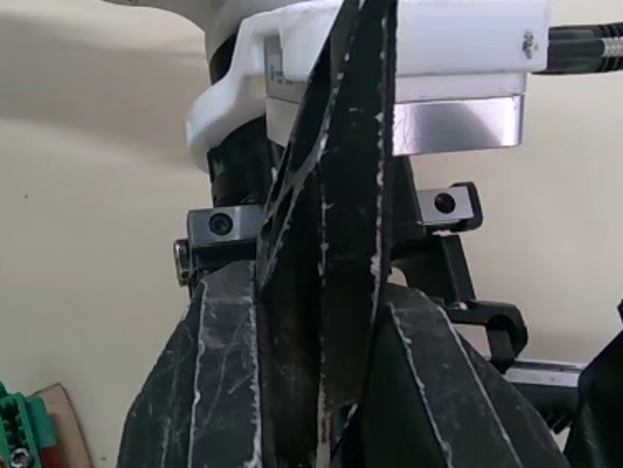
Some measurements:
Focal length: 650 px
point (x=356, y=387) camera distance: 8.0 cm.
point (x=314, y=300) / point (x=356, y=387) distance: 1.3 cm.
farther from lens, point (x=185, y=243) or point (x=361, y=247): Point (x=185, y=243).
measured depth of point (x=314, y=410): 8.3 cm.
depth of point (x=314, y=300): 7.5 cm.
more remote of point (x=194, y=372) and point (x=78, y=28): Point (x=78, y=28).
point (x=185, y=243)–point (x=78, y=28) distance: 17.6 cm.
